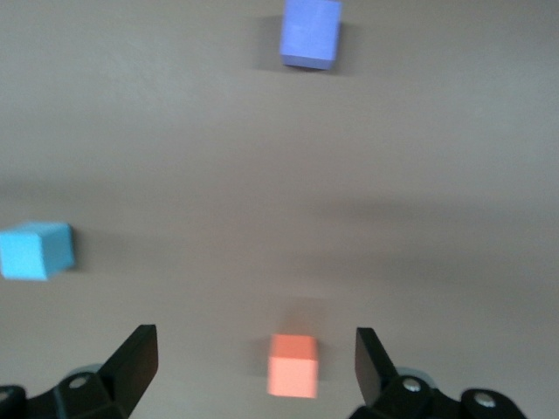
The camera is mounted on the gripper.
1. Working leftmost-first in the camera view, which should be grasped before the other, the blue block at x=36, y=249 or the orange block at x=292, y=360?
the blue block
2. Would taping a card over the right half of the image leave the blue block at x=36, y=249 mostly uncovered?
yes
